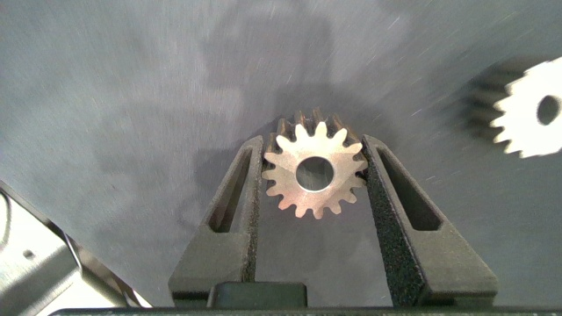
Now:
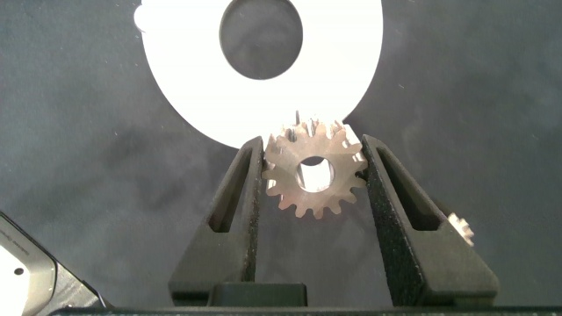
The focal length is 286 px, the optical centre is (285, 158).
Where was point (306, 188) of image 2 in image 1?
moved
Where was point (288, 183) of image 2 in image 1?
moved
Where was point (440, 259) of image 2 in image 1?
on the gripper
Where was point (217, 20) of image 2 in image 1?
out of view
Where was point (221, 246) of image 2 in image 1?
on the gripper
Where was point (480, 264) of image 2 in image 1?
on the gripper
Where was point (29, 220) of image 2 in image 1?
out of view
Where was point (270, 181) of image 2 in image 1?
moved
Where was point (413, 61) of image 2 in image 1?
out of view
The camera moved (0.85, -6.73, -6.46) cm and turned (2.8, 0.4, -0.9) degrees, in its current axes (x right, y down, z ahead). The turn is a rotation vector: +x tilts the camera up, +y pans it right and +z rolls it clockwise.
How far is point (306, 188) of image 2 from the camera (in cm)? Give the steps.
Same point in image 1: it moved, so can't triangulate
Depth by eye ≈ 11.3 cm
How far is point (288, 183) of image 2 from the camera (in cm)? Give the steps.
Same point in image 1: it moved, so can't triangulate
Depth by eye ≈ 11.1 cm
